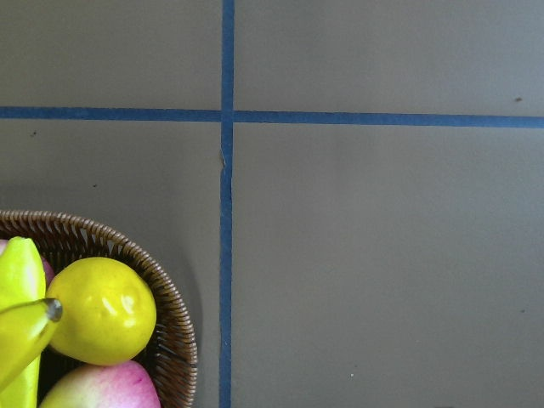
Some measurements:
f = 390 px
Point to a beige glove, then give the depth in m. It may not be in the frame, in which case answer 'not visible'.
not visible
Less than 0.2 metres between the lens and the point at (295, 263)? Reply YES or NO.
NO
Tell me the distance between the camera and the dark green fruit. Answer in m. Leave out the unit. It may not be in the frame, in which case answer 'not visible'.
not visible
